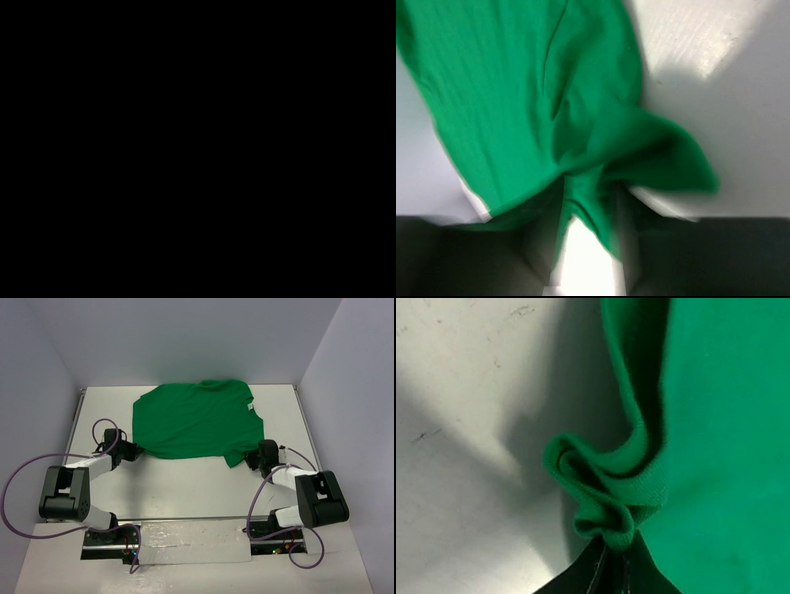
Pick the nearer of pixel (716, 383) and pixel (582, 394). pixel (582, 394)
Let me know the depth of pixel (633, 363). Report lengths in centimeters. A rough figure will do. 16 centimeters
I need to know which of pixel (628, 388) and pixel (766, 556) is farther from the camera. pixel (766, 556)
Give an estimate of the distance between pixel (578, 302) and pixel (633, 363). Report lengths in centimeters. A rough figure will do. 3 centimeters
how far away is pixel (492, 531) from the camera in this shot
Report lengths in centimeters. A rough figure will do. 16 centimeters
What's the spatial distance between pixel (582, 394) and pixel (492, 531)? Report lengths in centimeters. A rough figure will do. 5 centimeters
